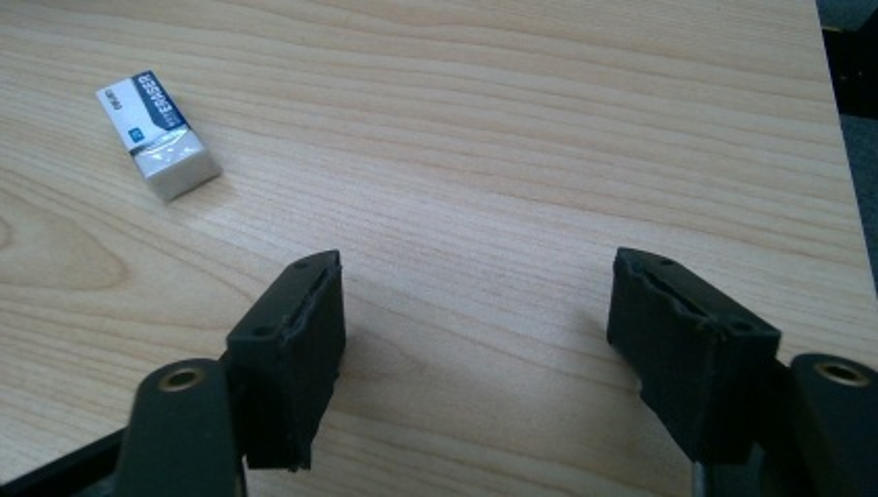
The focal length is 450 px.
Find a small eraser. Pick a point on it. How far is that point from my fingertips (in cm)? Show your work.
Where the fingertips would meet: pixel (473, 274), depth ≈ 11.2 cm
Small eraser: pixel (160, 139), depth ≈ 12.5 cm
Ahead = object depth - fingertip depth = 12.5 - 11.2 = 1.3 cm
Right of the fingertips ≈ -8.6 cm
Down from the fingertips ≈ -3.7 cm
Straight-line distance = √(ahead² + right² + down²) = √(1.3² + (-8.6)² + (-3.7)²) = 9.5 cm
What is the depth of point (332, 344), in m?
0.082
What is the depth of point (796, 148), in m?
0.138
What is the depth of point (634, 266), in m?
0.083
